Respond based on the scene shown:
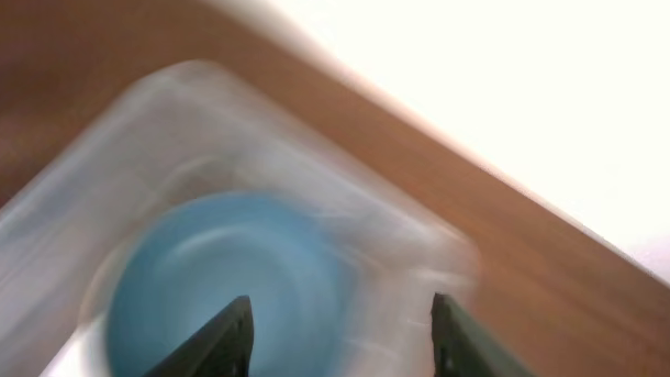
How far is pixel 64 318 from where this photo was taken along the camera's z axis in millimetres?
316

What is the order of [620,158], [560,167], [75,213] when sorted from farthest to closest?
[560,167], [620,158], [75,213]

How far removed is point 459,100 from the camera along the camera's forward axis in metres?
0.435

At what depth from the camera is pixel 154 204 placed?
370 mm

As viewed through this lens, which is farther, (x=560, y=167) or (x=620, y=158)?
(x=560, y=167)

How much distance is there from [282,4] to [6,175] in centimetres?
35.7

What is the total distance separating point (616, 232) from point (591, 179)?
0.331 feet

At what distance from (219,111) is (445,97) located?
278 mm

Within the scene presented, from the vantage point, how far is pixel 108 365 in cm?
26.7

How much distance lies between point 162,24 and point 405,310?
0.462 m

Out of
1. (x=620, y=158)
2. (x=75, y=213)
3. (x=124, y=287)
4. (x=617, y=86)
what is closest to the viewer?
(x=124, y=287)

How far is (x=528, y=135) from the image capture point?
42.1 cm

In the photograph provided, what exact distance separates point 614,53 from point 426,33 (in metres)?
0.173

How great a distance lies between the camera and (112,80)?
409 millimetres

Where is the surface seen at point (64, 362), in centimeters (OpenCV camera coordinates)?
(-23.2, 14.9, 30.4)

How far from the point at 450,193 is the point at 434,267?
0.102 m

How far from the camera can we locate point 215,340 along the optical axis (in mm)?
69

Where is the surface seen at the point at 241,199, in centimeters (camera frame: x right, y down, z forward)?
(-8.5, 1.0, 32.4)

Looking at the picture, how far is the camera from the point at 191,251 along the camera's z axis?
0.331 metres

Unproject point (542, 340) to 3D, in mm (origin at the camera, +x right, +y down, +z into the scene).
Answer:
(244, 179, 419)

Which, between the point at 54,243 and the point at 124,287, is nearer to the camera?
the point at 124,287

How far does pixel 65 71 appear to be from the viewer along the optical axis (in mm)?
399

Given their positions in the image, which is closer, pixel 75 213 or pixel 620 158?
pixel 75 213
